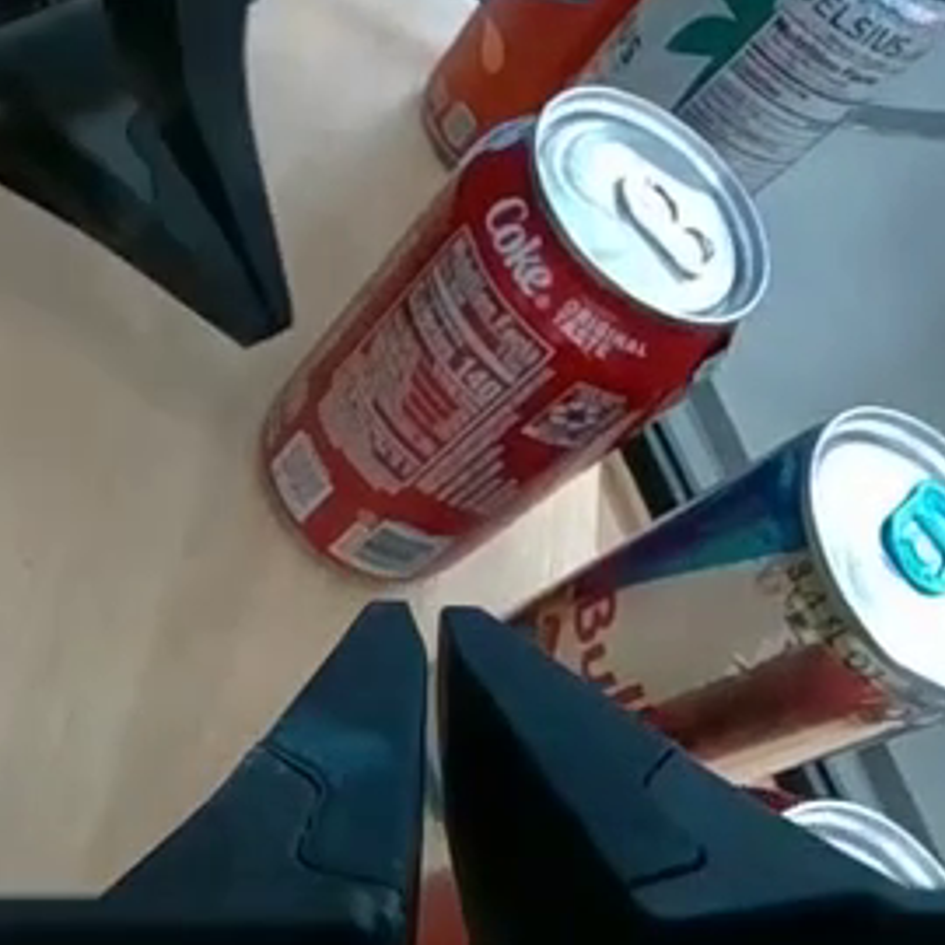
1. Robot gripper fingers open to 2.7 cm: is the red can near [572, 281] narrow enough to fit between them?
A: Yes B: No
B: No
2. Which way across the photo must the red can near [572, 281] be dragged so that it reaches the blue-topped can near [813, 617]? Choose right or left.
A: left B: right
B: right
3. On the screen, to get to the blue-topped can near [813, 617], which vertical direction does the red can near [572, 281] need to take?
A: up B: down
B: down
